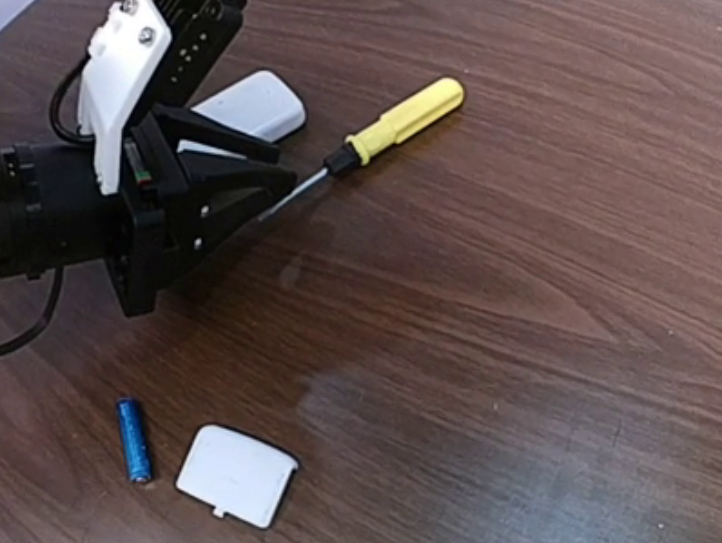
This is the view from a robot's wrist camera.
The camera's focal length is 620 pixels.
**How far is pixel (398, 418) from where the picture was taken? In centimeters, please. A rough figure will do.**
27

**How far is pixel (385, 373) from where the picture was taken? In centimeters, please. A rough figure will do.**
29

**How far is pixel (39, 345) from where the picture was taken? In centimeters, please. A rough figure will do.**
32

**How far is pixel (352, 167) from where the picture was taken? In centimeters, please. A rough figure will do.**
35

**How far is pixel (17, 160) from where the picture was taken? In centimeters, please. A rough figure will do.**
23

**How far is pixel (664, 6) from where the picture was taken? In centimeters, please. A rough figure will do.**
41

